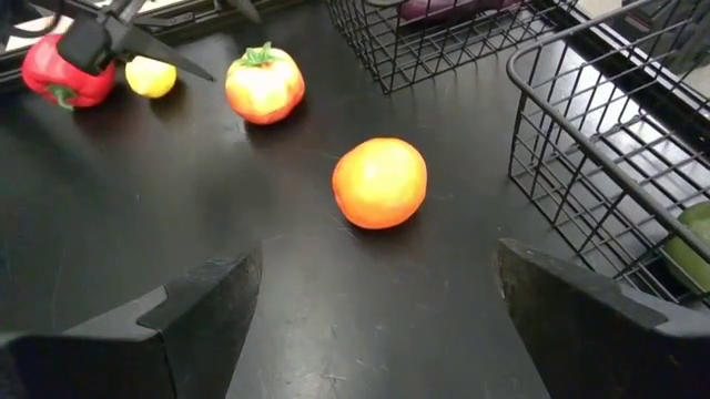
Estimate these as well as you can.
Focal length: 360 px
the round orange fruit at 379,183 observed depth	27.2 centimeters
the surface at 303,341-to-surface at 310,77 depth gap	16.5 centimeters
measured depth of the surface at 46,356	3.9 centimeters
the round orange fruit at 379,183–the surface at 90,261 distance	28.1 centimeters
